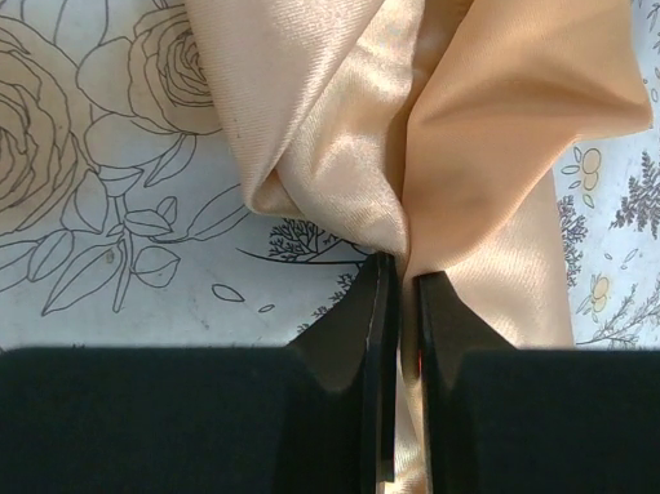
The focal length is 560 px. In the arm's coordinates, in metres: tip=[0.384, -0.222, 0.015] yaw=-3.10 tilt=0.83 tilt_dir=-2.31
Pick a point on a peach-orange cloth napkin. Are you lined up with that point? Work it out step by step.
Peach-orange cloth napkin: pixel (408, 9)
Going straight down, the gripper lands at: (390, 251)
Offset right in the image ≈ 0.000 m
Offset up in the image ≈ 0.064 m
Image right, in the arm's axes = (cos(yaw), sin(yaw)) = (cos(-3.10), sin(-3.10)) = (-0.999, -0.042)
Image up, in the arm's axes = (-sin(yaw), cos(yaw)) = (0.042, -0.999)
Move = offset right * image right + offset up * image up = 0.000 * (-0.999, -0.042) + 0.064 * (0.042, -0.999) = (0.003, -0.064) m
Target = tip + move = (0.384, -0.222) + (0.003, -0.064) = (0.387, -0.286) m
Distance to move = sqrt(0.003^2 + (-0.064)^2) = 0.064 m
Lined up (within 0.02 m)? 0.064 >= 0.02, so no
